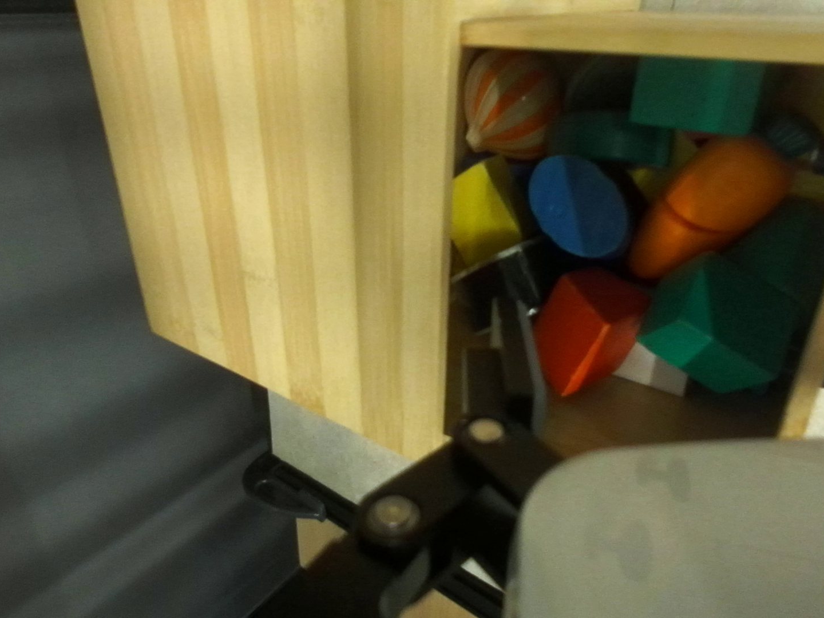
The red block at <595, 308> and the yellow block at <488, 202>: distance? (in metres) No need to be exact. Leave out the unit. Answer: 0.07
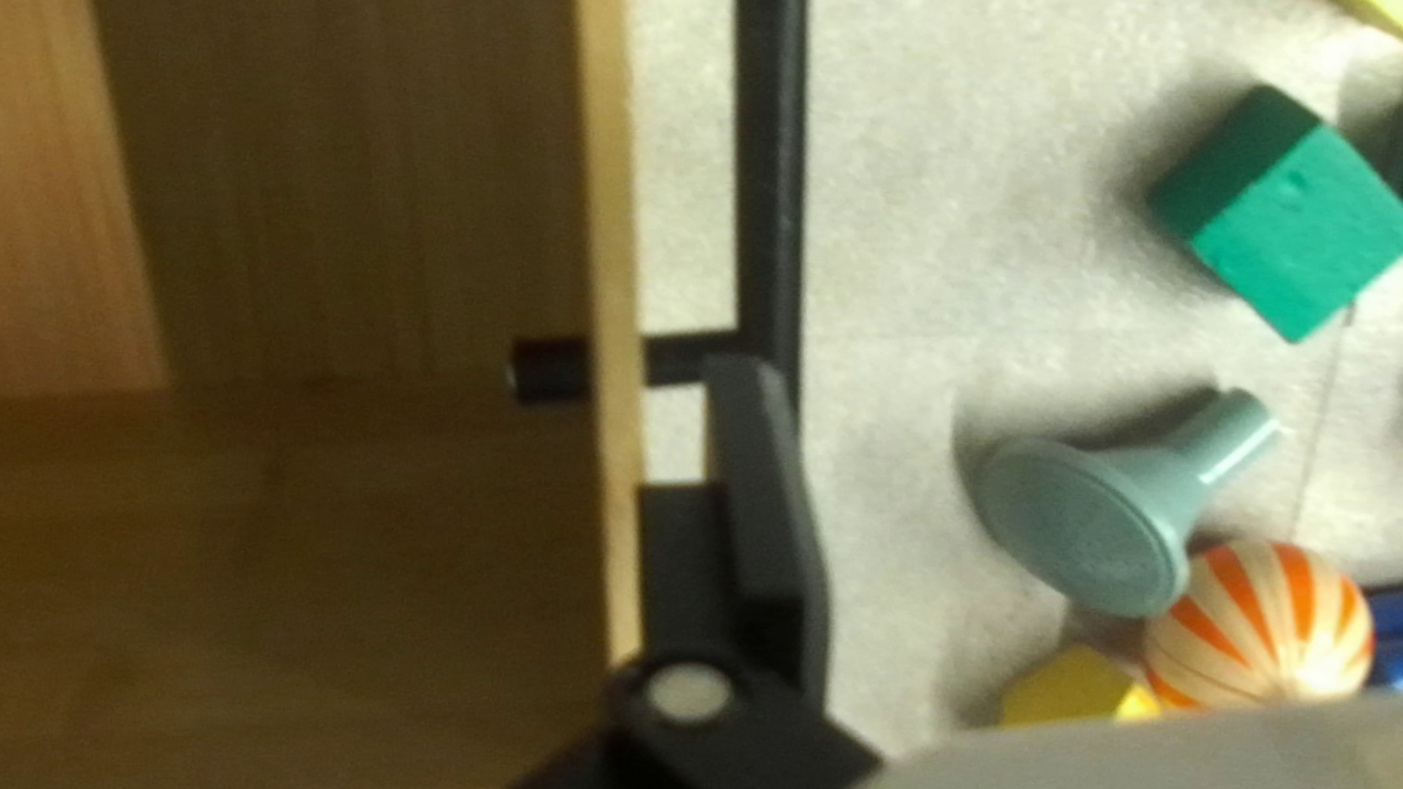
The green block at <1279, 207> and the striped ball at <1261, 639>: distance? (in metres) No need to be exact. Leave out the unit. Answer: 0.11
